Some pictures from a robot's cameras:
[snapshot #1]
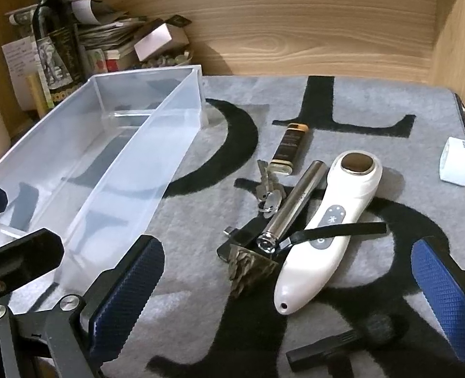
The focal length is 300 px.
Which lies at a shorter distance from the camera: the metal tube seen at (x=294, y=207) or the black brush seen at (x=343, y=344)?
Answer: The black brush
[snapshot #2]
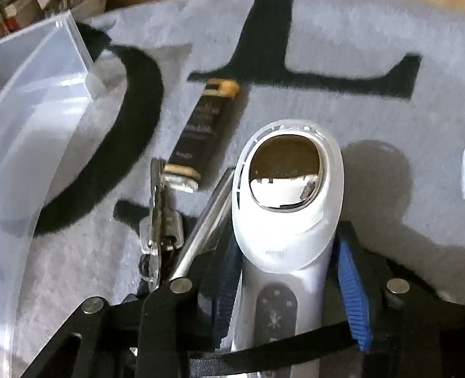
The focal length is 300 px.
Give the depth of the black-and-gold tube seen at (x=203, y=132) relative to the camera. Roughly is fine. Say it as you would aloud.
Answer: One hundred seventy-two millimetres
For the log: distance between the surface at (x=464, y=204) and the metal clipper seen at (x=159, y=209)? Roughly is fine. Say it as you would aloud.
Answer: One hundred sixty-five millimetres
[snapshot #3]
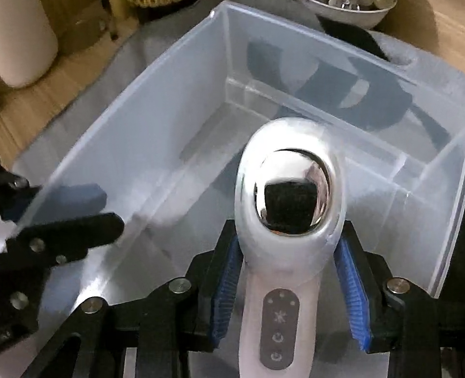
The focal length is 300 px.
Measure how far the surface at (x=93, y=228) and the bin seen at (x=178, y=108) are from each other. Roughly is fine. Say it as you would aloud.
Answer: Eighty-seven millimetres
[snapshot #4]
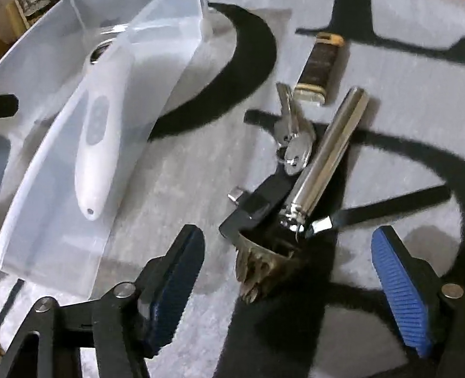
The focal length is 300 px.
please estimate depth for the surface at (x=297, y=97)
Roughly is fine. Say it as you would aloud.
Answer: One hundred ninety-three millimetres
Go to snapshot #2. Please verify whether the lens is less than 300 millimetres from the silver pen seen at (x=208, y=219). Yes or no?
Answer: Yes
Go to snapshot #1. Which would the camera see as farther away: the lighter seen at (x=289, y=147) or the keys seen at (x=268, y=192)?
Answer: The lighter
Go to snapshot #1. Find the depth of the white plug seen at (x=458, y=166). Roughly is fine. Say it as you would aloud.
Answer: Two hundred fourteen millimetres
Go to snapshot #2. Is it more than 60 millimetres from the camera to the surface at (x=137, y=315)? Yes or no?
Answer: Yes
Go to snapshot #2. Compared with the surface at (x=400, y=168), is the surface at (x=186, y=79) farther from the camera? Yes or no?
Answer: Yes
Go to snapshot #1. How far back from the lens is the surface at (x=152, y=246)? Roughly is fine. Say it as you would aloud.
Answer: One hundred seven millimetres
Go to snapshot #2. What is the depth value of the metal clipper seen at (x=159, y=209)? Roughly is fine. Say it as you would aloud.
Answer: One hundred fifty-eight millimetres
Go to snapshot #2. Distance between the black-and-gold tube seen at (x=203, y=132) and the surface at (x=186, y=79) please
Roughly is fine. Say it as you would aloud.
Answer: Sixty-nine millimetres
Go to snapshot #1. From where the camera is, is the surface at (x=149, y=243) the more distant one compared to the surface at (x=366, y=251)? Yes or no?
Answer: No
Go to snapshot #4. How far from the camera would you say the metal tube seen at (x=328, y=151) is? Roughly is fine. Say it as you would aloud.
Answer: One hundred fifty-six millimetres
